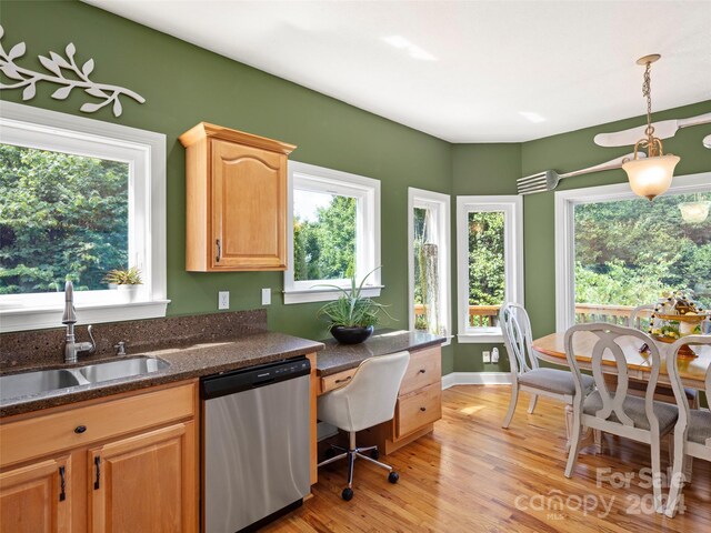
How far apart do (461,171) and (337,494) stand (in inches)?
137

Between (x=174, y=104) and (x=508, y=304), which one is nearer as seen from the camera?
(x=174, y=104)

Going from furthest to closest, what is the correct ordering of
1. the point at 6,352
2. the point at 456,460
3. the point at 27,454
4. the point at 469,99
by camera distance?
the point at 469,99 > the point at 456,460 > the point at 6,352 > the point at 27,454

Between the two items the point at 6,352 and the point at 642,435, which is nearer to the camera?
the point at 6,352

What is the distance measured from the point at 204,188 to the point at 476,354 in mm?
3439

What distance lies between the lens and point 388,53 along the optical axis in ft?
8.56

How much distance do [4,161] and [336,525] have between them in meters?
2.47

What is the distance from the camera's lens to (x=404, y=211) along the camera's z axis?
3941mm

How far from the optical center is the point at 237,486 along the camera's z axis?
1.95 metres

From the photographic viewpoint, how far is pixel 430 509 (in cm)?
225

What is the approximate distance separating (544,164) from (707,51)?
1.79 metres

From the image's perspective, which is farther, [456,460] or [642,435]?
[456,460]

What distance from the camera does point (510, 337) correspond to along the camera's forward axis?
3.47m

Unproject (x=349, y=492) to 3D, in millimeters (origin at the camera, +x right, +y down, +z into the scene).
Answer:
(-35, 1306, 2346)

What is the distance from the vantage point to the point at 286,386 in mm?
2125

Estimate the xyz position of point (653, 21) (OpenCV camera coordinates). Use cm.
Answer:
(166, -136, 226)

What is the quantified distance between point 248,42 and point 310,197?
1154mm

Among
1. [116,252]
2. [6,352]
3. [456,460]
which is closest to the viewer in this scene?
[6,352]

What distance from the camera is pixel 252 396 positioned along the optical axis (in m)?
1.99

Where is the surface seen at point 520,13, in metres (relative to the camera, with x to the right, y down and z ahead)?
(0.88, -1.35, 2.18)

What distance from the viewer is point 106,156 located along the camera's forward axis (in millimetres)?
2254

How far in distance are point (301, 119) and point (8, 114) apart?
1.74 m

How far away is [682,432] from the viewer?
219cm
